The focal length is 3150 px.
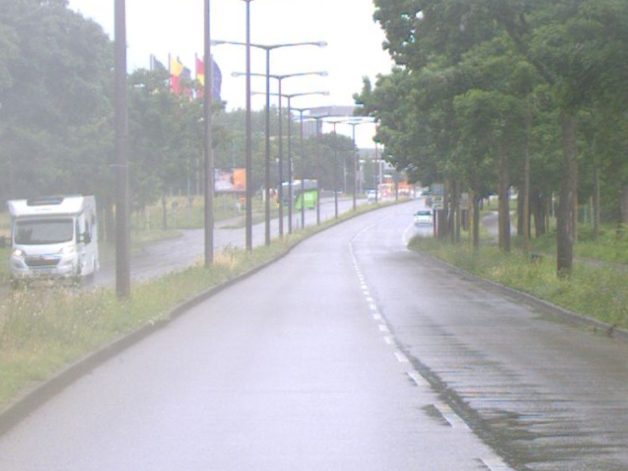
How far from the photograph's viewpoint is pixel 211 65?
16.7 metres

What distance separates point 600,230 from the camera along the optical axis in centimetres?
6976

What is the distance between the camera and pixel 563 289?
65155 millimetres

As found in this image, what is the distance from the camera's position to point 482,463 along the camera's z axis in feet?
65.0
